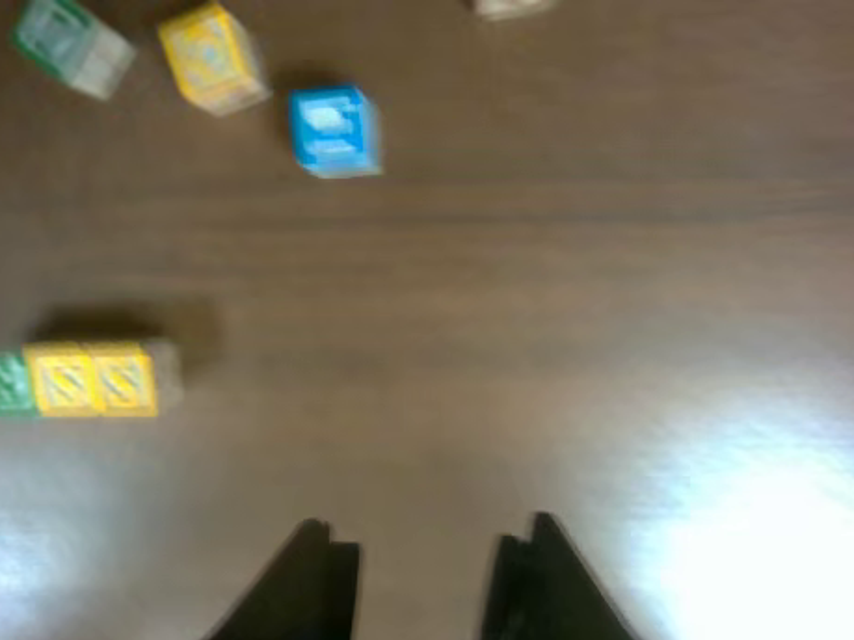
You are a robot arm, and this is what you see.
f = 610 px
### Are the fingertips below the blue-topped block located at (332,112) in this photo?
Yes.

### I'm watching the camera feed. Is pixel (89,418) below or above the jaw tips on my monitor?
Above.

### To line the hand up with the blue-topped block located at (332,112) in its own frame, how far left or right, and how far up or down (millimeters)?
25 millimeters left, 50 millimeters up.

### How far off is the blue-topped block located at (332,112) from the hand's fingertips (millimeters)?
212 millimeters.

